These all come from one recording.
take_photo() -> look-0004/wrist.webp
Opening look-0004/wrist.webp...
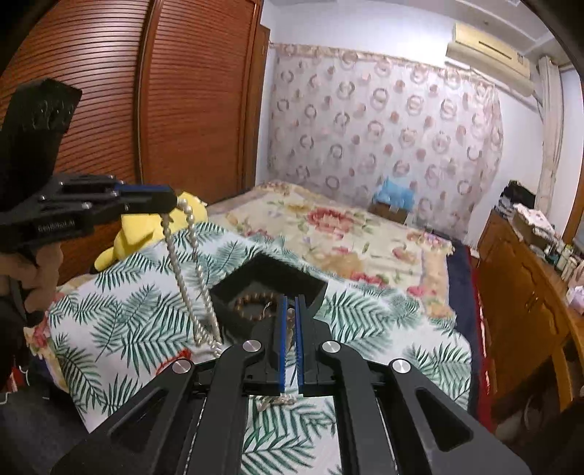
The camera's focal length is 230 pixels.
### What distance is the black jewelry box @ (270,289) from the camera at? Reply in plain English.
I'd estimate 15.1 inches.

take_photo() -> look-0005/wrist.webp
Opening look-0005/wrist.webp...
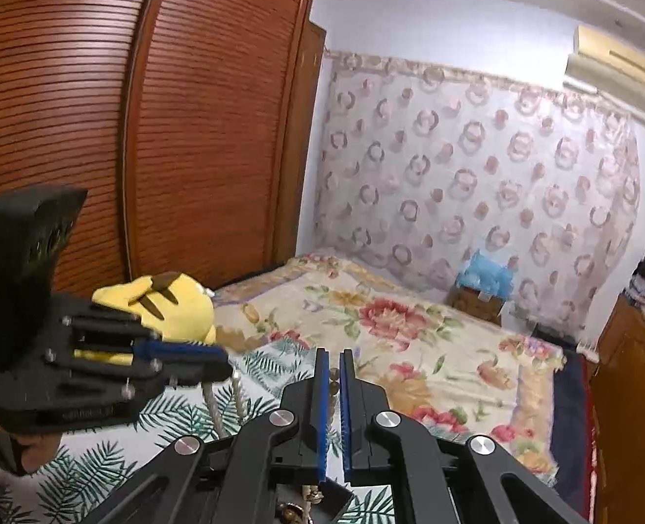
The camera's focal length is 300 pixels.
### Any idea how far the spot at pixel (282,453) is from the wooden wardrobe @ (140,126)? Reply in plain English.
38.1 inches

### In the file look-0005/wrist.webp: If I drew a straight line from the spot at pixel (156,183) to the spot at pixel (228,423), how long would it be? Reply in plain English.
I'd say 31.4 inches.

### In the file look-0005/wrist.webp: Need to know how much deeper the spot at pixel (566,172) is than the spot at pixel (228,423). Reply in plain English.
My estimate is 39.3 inches.

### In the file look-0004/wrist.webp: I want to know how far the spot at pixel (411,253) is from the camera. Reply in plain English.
42.1 inches from the camera.

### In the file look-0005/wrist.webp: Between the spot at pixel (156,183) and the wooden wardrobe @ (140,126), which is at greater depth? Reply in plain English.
The spot at pixel (156,183) is further away.

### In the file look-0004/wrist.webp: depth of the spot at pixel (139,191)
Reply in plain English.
That's 5.2 inches.

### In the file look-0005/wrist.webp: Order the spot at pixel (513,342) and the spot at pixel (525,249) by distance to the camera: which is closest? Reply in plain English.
The spot at pixel (513,342).

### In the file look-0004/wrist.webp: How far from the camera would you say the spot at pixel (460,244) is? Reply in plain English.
I'd say 46.5 inches.

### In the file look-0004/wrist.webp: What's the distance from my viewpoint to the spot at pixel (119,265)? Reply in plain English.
15.1 inches from the camera.

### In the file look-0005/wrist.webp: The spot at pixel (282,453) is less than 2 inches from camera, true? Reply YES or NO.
NO

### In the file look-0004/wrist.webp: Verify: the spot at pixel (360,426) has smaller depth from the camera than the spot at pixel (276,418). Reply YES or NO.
YES

